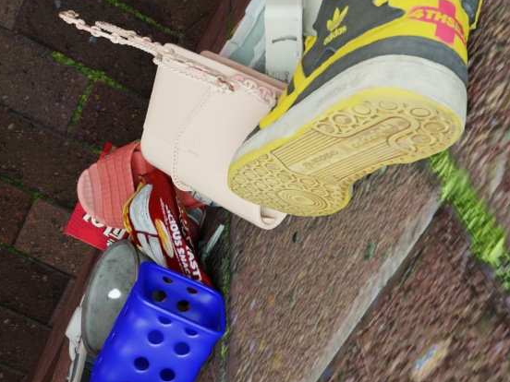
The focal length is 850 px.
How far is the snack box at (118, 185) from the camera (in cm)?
115.5
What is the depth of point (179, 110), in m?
0.627
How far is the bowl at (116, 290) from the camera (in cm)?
101.8
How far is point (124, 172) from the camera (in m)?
0.993
